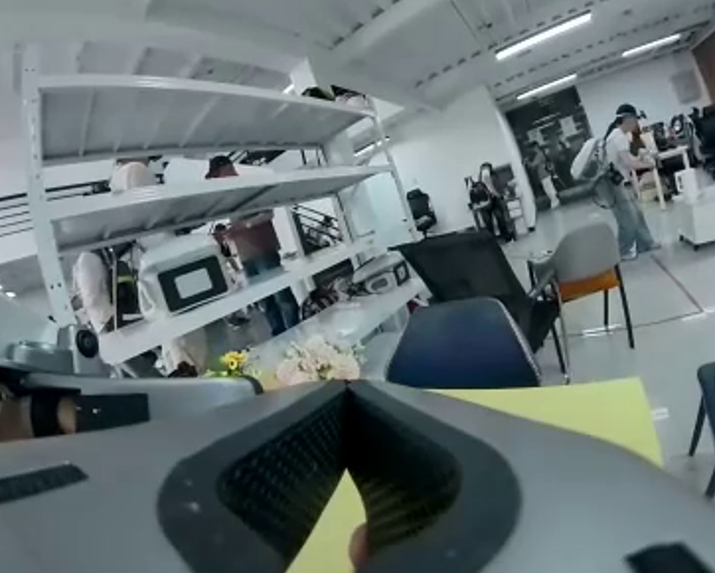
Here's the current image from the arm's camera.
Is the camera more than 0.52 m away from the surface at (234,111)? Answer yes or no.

Yes

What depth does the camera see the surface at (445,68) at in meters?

3.55 m or so.

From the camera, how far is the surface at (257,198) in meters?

Somewhere near 1.51 m.

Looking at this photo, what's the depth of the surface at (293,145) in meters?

2.06 m.

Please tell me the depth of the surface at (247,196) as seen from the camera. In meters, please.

It's about 1.44 m away.

